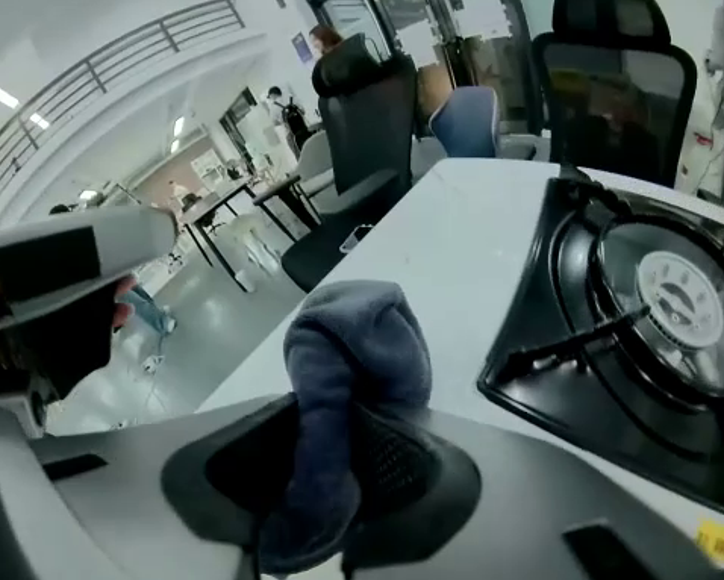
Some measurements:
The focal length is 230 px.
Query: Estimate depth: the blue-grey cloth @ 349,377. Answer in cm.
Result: 10 centimetres
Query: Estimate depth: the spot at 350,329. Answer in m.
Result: 0.10 metres
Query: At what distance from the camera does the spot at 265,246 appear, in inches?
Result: 88 inches
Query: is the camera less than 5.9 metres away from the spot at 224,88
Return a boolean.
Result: true
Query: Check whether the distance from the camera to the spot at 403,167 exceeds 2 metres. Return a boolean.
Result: false
